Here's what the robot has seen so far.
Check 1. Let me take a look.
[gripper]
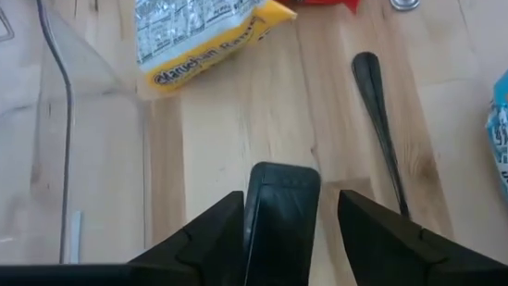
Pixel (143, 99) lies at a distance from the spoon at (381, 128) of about one hundred eighty-seven millimetres.
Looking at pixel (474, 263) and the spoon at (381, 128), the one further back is the spoon at (381, 128).
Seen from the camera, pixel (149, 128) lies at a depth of two hundred forty-three millimetres.
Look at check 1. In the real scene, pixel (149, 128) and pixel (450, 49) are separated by two hundred thirty-four millimetres, point to point.
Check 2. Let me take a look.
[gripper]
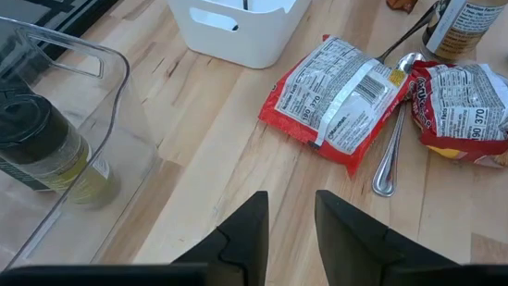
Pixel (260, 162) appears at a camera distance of two hundred ninety-six millimetres.
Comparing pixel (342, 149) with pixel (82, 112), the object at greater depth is pixel (82, 112).
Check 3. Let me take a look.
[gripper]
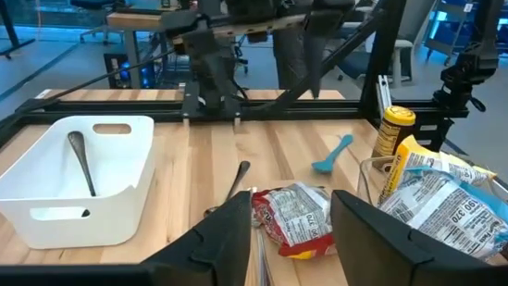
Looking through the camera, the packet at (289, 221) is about three hundred thirty-four millimetres away.
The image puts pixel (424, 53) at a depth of three thousand eight hundred thirteen millimetres.
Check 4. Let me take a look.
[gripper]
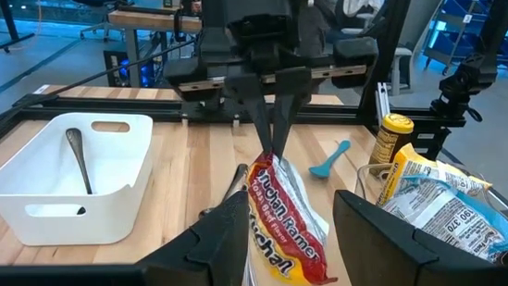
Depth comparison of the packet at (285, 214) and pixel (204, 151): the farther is pixel (204, 151).
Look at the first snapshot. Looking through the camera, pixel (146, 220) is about two hundred twenty-three millimetres away.
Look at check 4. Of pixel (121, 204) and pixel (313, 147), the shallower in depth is pixel (121, 204).
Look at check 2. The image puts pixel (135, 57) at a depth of three hundred eighty-three millimetres.
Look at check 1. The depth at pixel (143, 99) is two hundred fifty-one millimetres.
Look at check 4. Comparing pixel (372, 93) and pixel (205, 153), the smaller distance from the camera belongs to pixel (205, 153).
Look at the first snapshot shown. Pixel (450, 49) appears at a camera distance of two hundred eleven millimetres.
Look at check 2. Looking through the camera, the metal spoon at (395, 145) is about two hundred ninety-five millimetres away.
